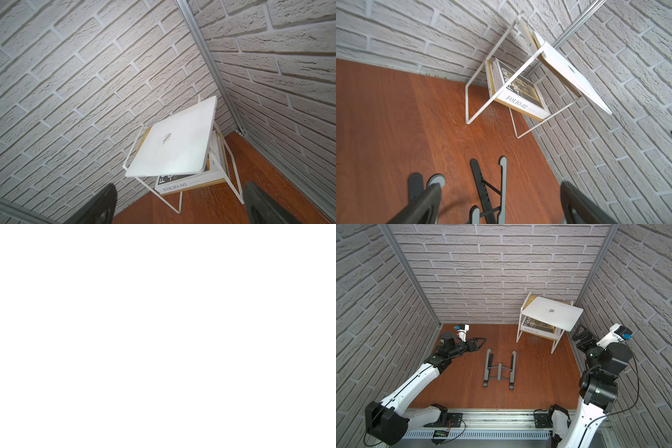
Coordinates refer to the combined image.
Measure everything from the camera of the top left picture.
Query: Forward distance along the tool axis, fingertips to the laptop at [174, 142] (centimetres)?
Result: 21.9 centimetres.
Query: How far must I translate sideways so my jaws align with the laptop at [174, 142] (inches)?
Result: 0.8 inches to the left.
